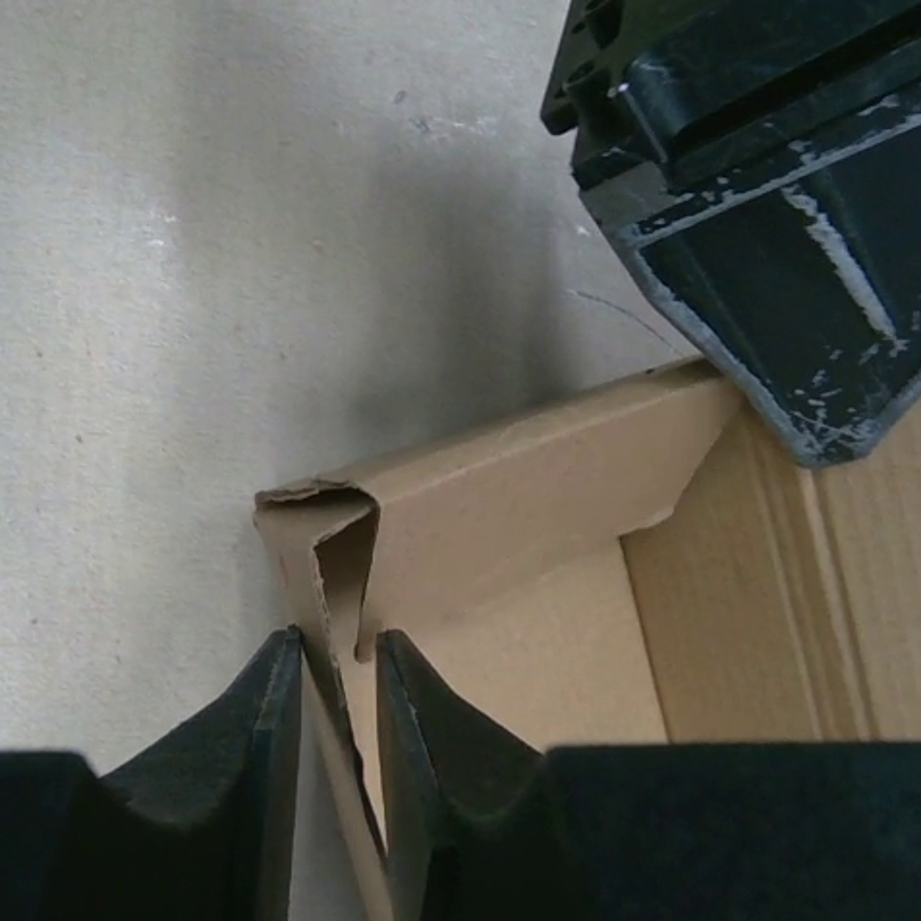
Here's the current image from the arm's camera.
Left or right: which way must the jaws travel to line up with the cardboard at [651, 587]? right
How far should I advance the hand so its fingertips are level with the cardboard at [651, 587]? Answer in centimeters. Leave out the unit. 3.6
